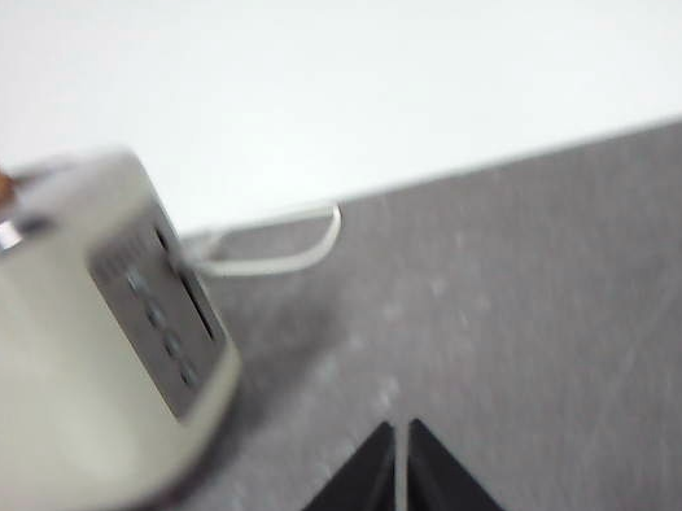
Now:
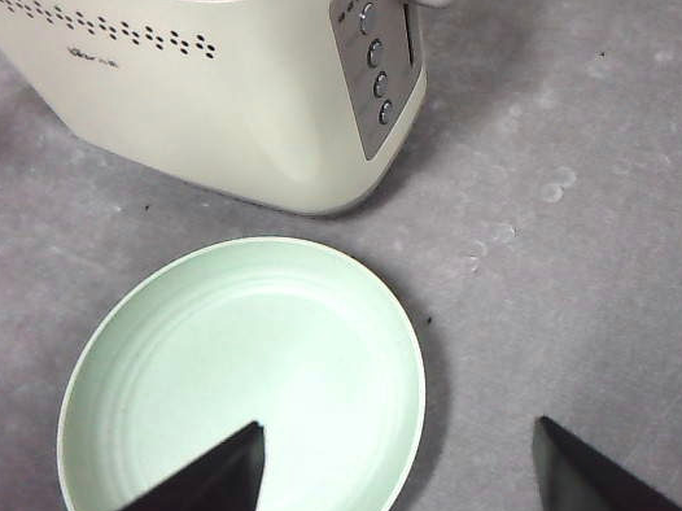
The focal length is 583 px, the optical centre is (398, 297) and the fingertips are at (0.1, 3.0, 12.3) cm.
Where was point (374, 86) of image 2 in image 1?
[165, 346]
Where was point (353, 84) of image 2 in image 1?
[137, 342]
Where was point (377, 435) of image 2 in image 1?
out of view
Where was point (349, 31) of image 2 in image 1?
[119, 293]
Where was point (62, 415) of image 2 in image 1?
out of view
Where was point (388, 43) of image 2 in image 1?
[172, 311]
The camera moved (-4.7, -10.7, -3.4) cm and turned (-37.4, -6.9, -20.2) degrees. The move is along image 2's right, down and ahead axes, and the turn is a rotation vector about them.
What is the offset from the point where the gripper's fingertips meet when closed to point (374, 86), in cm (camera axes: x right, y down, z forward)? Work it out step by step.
Match in image 1: (165, 346)
Lens distortion: small
With the camera's turn undone = (165, 346) rotated by (37.4, 6.9, 20.2) degrees = (275, -156)
Parallax in y = -156 - 86 = -242 px
Pixels from centre = -156 - 297 = -453 px
Depth = (focal length · move down - pixels from centre · move ahead) / parallax = (583 · (-10.7) - (-453) · (-3.4)) / (-242) = (-6238.1 - 1540.2) / (-242) = -7778.3 / (-242) = 32.1 cm
Right of the camera = (x - centre x) · depth / focal length = (374 - 398) · 32.1 / 583 = -1.3 cm
Down from the camera = (y - centre y) · depth / focal length = (86 - 297) · 32.1 / 583 = -11.6 cm
From the fingertips = (right, down, depth) - fingertips = (-1.3, -11.6, 32.1) - (0.1, 3.0, 12.3) = (-1.4, -14.6, 19.8) cm
Between the fingers? no
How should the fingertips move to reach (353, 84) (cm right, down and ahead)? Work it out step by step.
Match in image 1: (137, 342)
Lens distortion: small
With the camera's turn undone = (137, 342) rotated by (37.4, 6.9, 20.2) degrees = (244, -174)
Parallax in y = -174 - 84 = -258 px
Pixels from centre = -174 - 297 = -471 px
Depth = (focal length · move down - pixels from centre · move ahead) / parallax = (583 · (-10.7) - (-471) · (-3.4)) / (-258) = (-6238.1 - 1601.4) / (-258) = -7839.5 / (-258) = 30.4 cm
Right of the camera = (x - centre x) · depth / focal length = (353 - 398) · 30.4 / 583 = -2.3 cm
Down from the camera = (y - centre y) · depth / focal length = (84 - 297) · 30.4 / 583 = -11.1 cm
From the fingertips = (right, down, depth) - fingertips = (-2.3, -11.1, 30.4) - (0.1, 3.0, 12.3) = (-2.4, -14.1, 18.1) cm
Between the fingers? no
